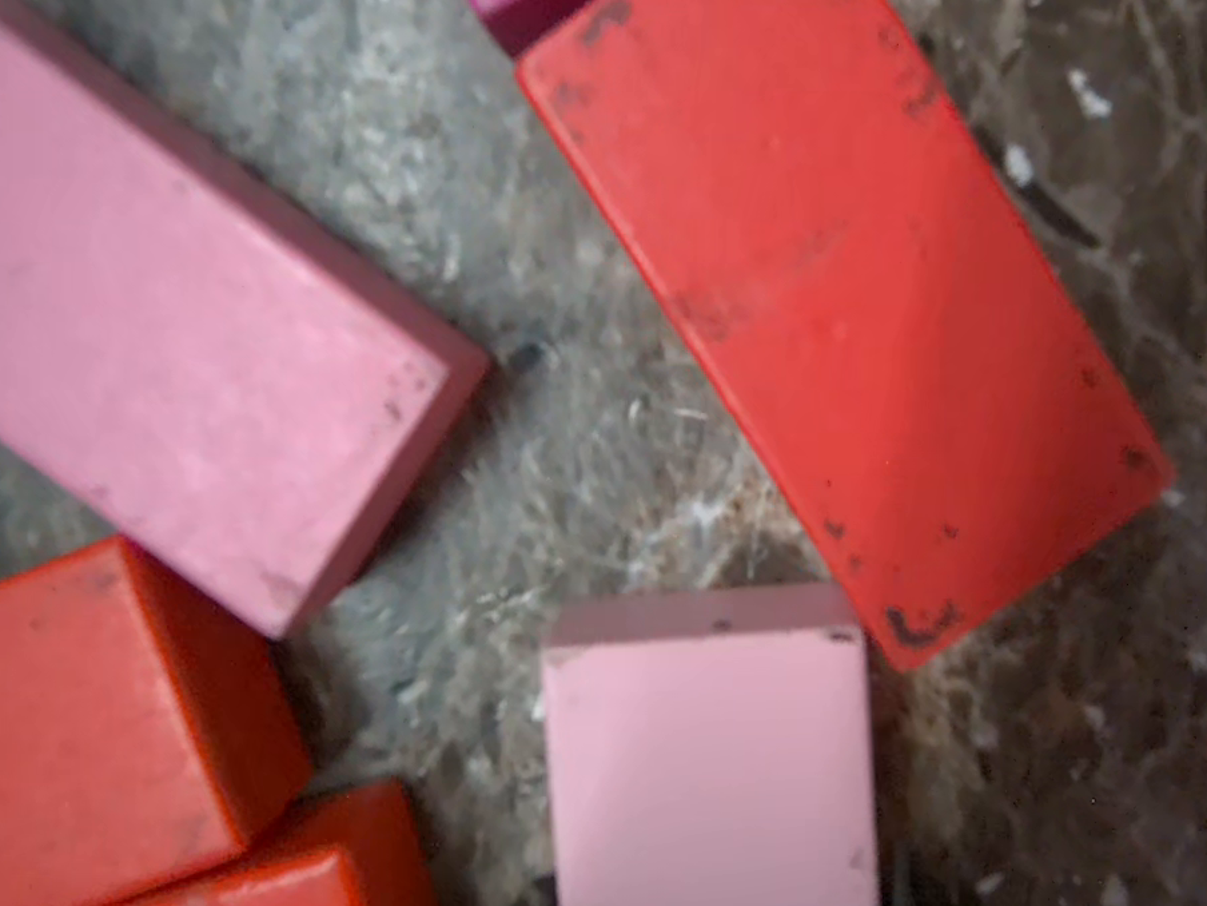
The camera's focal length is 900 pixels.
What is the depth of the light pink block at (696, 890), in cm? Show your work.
Physical size ≈ 2.9 cm
Opposite edges: (558, 898), (879, 880)
Apparent size = √((879 − 558)² + (898 − 880)²) = 322 px
Distance from the camera = focal length × physical size ÷ apparent size = 900 × 2.9 ÷ 322 = 8.1 cm
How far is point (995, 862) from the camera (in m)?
0.098
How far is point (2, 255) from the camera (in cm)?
7.7
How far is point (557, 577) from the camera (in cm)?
9.5
